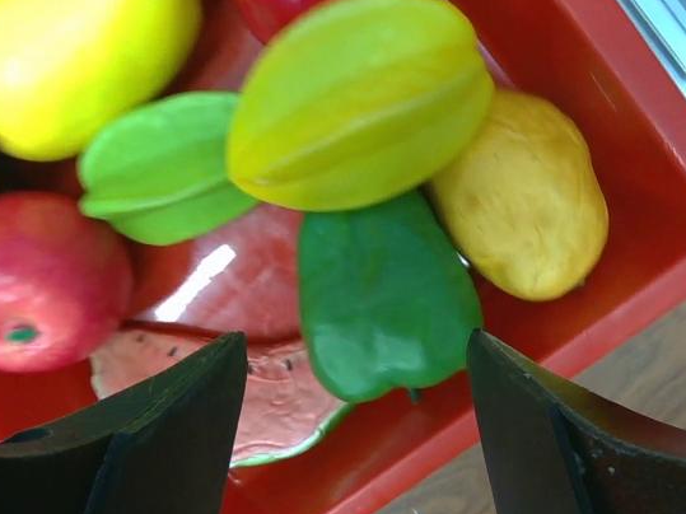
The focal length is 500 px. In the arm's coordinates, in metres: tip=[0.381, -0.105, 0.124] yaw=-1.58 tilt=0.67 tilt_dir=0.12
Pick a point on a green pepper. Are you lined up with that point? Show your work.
Green pepper: at (391, 312)
Spot straight below the gripper: (366, 309)
Error right in the image ≈ 0.009 m
Error up in the image ≈ -0.001 m
Image right, in the arm's axes = (cos(yaw), sin(yaw)) = (cos(-1.58), sin(-1.58)) = (-0.009, -1.000)
Image up, in the arm's axes = (-sin(yaw), cos(yaw)) = (1.000, -0.009)
Move = error right × image right + error up × image up = 0.009 × (-0.009, -1.000) + (-0.001) × (1.000, -0.009) = (-0.001, -0.009) m
Target = tip + move = (0.381, -0.105) + (-0.001, -0.009) = (0.380, -0.114) m
Distance to move = √((-0.001)² + (-0.009)²) = 0.009 m
Lined up (within 0.02 m)? 0.009 < 0.02, so yes
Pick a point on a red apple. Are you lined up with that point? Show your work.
Red apple: at (37, 274)
Spot straight below the gripper: (366, 309)
Error right in the image ≈ -0.129 m
Error up in the image ≈ 0.011 m
Image right, in the arm's axes = (cos(yaw), sin(yaw)) = (cos(-1.58), sin(-1.58)) = (-0.009, -1.000)
Image up, in the arm's axes = (-sin(yaw), cos(yaw)) = (1.000, -0.009)
Move = error right × image right + error up × image up = -0.129 × (-0.009, -1.000) + 0.011 × (1.000, -0.009) = (0.012, 0.129) m
Target = tip + move = (0.381, -0.105) + (0.012, 0.129) = (0.393, 0.024) m
Distance to move = √(0.012² + 0.129²) = 0.130 m
Lined up (within 0.02 m)? 0.130 ≥ 0.02, so no
